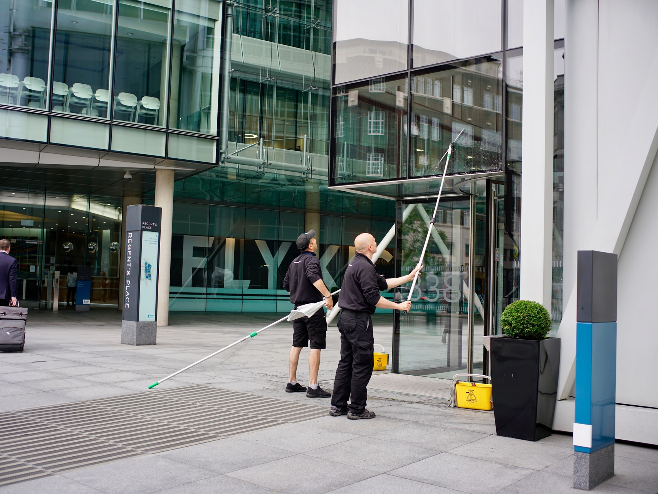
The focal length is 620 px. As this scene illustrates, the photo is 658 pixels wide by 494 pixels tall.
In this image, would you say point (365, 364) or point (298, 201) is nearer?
point (365, 364)

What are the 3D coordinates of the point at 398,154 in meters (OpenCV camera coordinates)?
(1.02, -1.37, 9.09)

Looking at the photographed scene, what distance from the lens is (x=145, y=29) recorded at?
59.8ft

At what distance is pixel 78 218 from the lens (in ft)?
84.5

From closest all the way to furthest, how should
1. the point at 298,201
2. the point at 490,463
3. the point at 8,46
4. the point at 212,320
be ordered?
the point at 490,463
the point at 8,46
the point at 212,320
the point at 298,201

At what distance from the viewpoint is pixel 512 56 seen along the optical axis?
7.91 metres

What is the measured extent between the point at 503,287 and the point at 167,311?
43.5 ft

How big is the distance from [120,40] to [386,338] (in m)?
11.7

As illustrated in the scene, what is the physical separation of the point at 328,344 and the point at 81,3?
11.8m

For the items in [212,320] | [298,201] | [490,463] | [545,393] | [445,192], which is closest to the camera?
[490,463]

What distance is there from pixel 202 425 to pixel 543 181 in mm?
4299

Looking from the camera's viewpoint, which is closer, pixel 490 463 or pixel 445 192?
pixel 490 463

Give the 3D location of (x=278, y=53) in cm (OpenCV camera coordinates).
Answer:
(-183, -705, 2235)

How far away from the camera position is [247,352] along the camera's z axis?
12.7 meters

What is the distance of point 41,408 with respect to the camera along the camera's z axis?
6495mm

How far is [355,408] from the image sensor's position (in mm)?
6490

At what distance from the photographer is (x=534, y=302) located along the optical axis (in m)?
6.04

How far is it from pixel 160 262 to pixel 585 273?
49.4 ft

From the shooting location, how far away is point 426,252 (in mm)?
9700

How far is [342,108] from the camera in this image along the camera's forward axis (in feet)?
32.7

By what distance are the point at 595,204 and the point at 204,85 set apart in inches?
588

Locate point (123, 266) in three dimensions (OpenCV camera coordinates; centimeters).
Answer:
(-849, 81, 2514)
